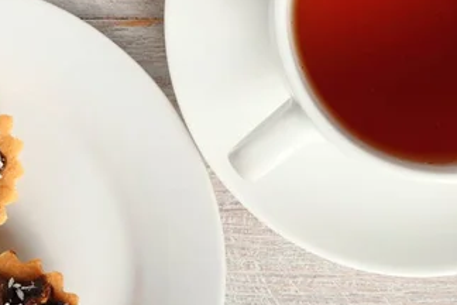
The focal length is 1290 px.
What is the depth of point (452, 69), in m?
0.41
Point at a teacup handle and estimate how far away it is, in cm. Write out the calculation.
Pixel: (274, 141)
Opposite edges: (236, 170), (306, 116)
Span in the image = √((306 - 236)² + (170 - 116)²) = 88 px
Physical span ≈ 2.7 cm
Depth = focal length · physical span / span in the image = 1290 · 2.7 / 88 = 39.6 cm
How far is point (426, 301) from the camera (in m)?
0.50
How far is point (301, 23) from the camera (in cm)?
40.6
